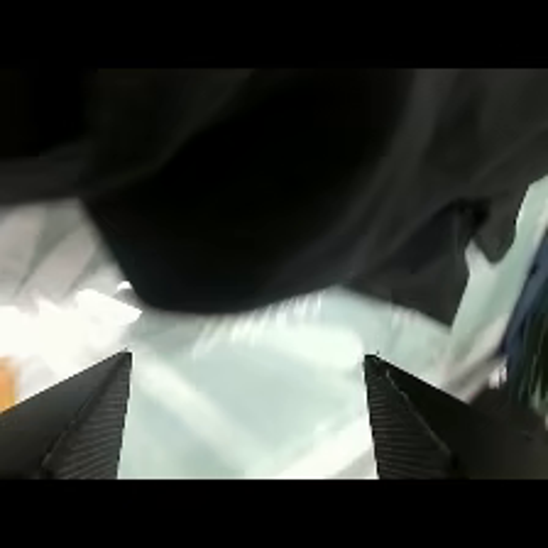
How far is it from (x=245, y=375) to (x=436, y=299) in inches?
4.80

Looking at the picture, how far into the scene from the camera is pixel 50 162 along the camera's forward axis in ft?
0.534

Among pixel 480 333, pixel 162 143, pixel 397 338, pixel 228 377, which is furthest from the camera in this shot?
pixel 480 333

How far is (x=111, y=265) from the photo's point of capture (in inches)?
7.66

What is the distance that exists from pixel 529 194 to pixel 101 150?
45.3cm

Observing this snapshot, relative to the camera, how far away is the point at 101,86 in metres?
0.164

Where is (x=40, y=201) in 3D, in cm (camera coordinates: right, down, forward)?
(-6.1, -2.3, 16.6)

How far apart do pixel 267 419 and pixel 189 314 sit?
11.1cm

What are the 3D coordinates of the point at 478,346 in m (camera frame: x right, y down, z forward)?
(0.230, 0.065, 0.607)

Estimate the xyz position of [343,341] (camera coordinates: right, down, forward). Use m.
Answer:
(0.053, 0.035, 0.355)

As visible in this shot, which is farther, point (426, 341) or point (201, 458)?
point (426, 341)

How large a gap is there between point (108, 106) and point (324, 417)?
263 millimetres

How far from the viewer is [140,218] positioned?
0.634 ft

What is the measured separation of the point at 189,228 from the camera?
20.8 centimetres

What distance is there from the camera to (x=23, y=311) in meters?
0.176

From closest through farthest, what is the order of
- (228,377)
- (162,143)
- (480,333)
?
(162,143), (228,377), (480,333)

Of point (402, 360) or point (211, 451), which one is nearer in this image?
point (211, 451)

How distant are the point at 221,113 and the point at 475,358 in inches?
19.81

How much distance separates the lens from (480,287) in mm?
526

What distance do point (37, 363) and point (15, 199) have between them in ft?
0.183

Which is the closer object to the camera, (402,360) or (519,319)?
(402,360)

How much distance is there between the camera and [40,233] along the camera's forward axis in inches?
6.68

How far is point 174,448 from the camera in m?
0.264
